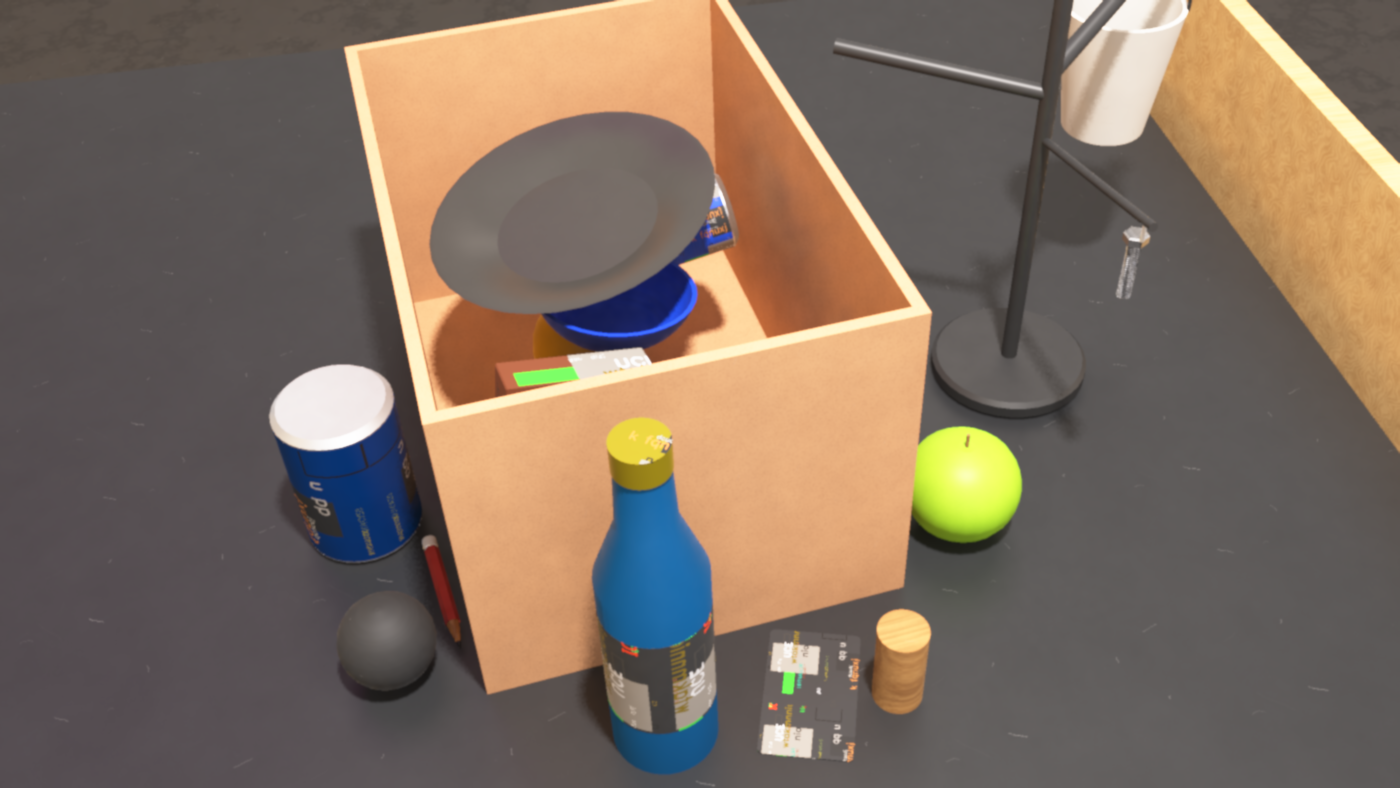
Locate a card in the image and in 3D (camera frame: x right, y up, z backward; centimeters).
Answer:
[810, 696], at (6.4, -17.4, -79.8)

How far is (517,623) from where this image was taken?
0.773 metres

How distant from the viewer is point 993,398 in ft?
3.131

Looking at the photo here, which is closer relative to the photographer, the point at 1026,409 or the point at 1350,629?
the point at 1350,629

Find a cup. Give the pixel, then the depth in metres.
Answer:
[1119,70], 0.921 metres

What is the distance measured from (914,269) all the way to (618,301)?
28.7 cm

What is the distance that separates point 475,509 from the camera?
2.312ft

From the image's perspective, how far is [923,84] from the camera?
1.285 m

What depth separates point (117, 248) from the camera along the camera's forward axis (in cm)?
114.2

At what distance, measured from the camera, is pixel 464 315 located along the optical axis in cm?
105.8

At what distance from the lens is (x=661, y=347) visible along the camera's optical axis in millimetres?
1022

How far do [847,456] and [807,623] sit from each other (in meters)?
0.131

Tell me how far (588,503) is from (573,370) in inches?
4.09

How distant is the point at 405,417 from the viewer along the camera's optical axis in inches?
38.64

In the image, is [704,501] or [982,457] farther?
[982,457]

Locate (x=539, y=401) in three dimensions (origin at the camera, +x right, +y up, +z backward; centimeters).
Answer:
(-7.8, -0.4, -66.9)

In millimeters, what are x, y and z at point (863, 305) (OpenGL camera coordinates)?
(93, 50, -786)

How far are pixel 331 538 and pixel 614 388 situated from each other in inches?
11.13

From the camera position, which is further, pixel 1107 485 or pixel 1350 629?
pixel 1107 485
